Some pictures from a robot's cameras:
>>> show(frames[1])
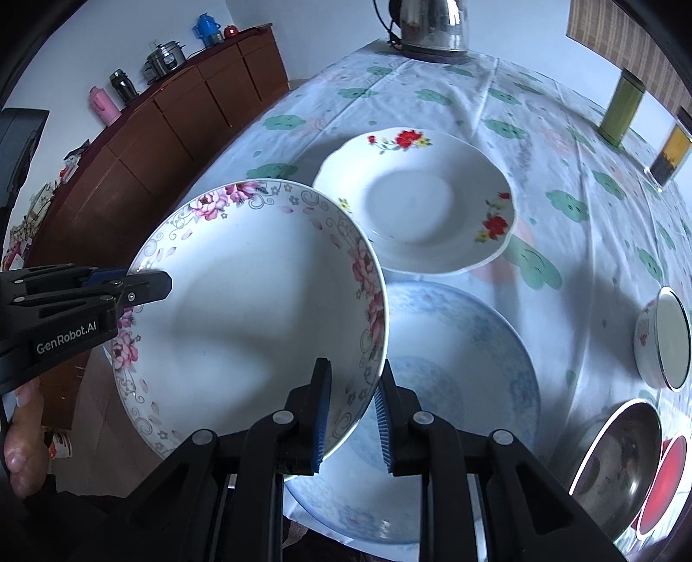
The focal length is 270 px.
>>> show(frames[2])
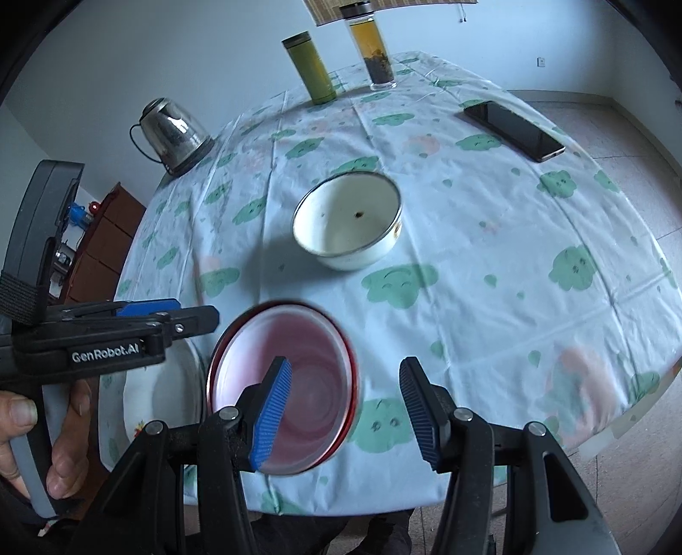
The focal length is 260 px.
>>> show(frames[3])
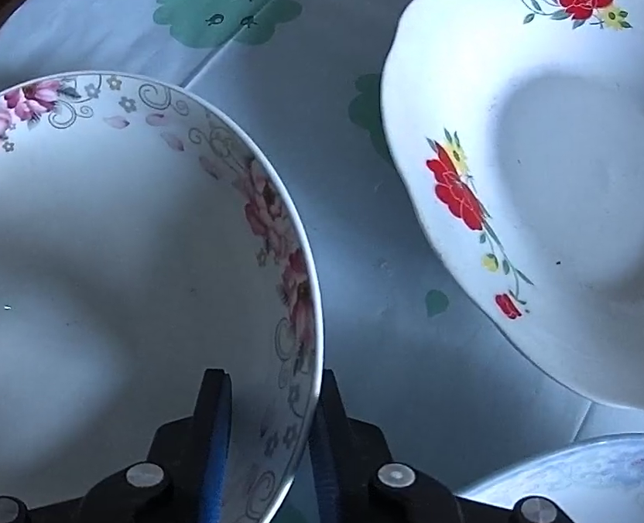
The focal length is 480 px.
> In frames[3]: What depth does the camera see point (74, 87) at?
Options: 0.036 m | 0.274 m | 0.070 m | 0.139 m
0.139 m
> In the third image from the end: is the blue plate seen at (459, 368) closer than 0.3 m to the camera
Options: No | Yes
Yes
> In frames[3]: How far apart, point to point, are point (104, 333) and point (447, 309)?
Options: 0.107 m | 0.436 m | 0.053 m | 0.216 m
0.107 m
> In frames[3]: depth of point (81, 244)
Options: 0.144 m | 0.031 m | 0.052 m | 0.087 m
0.144 m
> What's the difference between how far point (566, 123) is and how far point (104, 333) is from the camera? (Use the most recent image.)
0.026 m
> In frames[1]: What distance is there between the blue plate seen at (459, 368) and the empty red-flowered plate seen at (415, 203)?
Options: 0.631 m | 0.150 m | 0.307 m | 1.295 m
0.150 m
